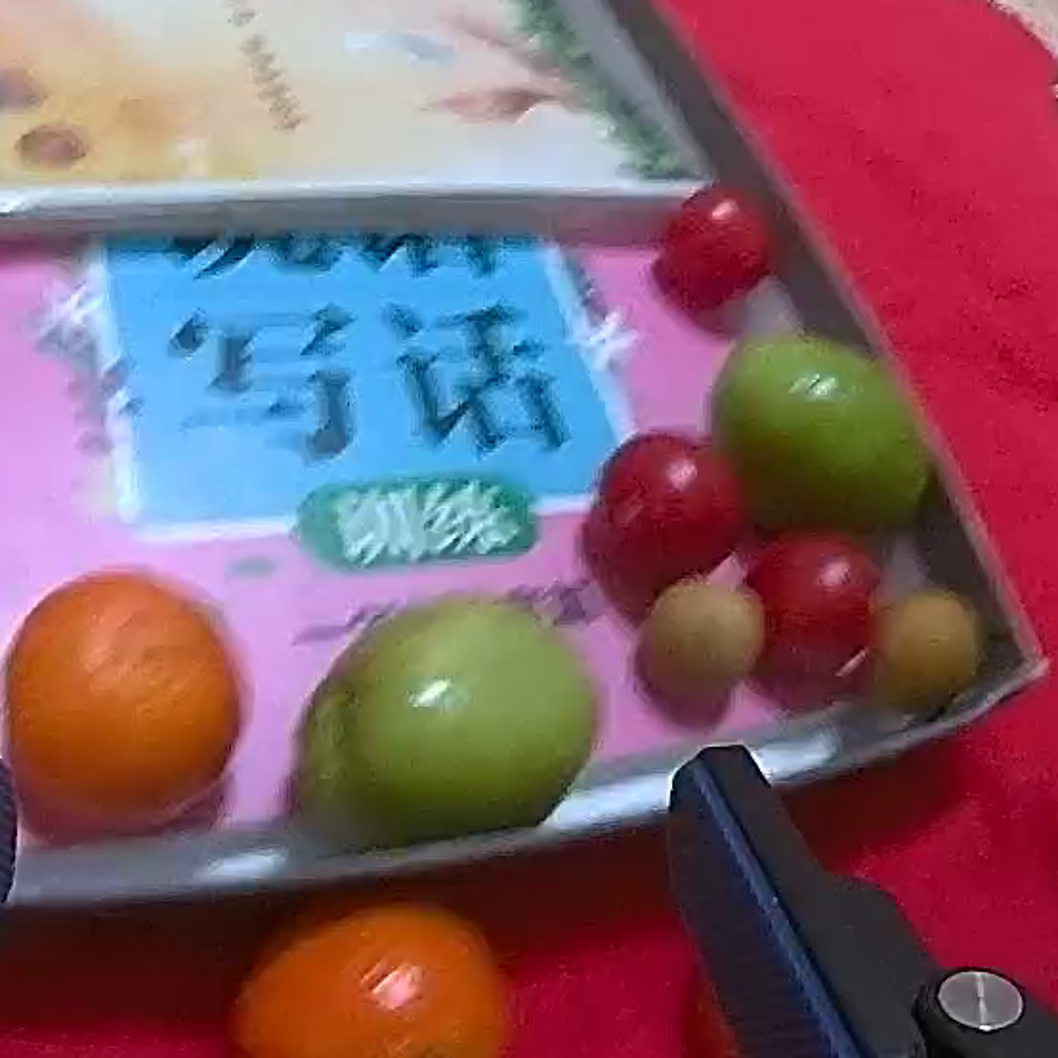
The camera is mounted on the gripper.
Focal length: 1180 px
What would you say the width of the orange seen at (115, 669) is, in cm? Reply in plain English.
Approximately 3.5 centimeters.
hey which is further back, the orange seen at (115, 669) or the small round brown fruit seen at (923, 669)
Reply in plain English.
The more distant is the small round brown fruit.
